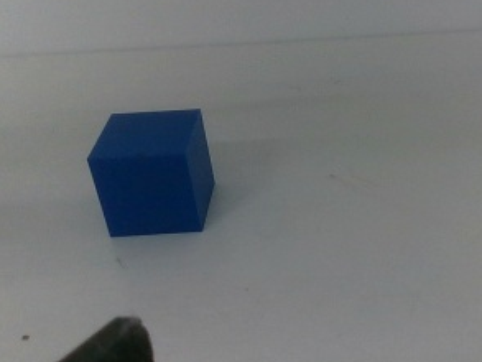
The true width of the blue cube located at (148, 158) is 0.07 m.
